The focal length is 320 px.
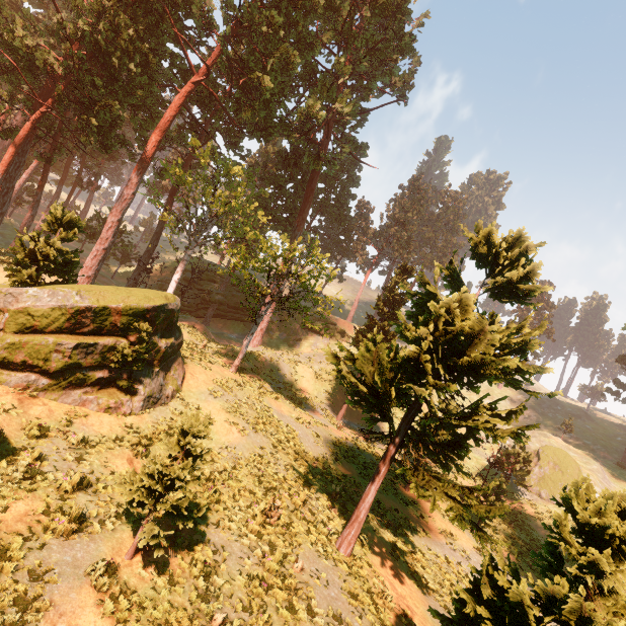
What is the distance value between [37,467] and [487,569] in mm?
11074

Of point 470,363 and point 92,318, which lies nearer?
point 470,363

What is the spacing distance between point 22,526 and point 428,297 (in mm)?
13607

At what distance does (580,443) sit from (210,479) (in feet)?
201

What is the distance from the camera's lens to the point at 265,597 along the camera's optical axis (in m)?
8.30

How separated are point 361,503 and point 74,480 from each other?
9.23 m

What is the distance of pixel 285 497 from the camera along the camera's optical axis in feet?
43.0

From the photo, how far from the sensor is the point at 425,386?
34.6 feet

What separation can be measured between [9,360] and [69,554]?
25.1ft

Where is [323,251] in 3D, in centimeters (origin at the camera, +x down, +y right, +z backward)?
(-1191, 214, -6325)

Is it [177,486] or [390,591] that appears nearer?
[177,486]

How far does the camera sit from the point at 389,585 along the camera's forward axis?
11467 mm

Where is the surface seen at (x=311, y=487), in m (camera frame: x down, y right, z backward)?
(8.18, -0.06, -15.13)

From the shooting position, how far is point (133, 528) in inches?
332

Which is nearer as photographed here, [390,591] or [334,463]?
[390,591]

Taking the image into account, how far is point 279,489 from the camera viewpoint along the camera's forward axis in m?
12.9

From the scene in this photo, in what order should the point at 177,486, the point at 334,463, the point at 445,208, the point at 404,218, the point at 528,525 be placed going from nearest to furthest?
1. the point at 177,486
2. the point at 334,463
3. the point at 528,525
4. the point at 404,218
5. the point at 445,208

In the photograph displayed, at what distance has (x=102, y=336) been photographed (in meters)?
12.8

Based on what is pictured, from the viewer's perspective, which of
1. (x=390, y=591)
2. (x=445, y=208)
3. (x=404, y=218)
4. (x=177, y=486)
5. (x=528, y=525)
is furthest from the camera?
(x=445, y=208)

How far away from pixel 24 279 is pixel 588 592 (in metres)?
17.4

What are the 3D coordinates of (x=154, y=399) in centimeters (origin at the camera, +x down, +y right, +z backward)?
(385, -702, -1442)

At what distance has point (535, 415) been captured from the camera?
2311 inches

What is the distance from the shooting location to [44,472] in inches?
347
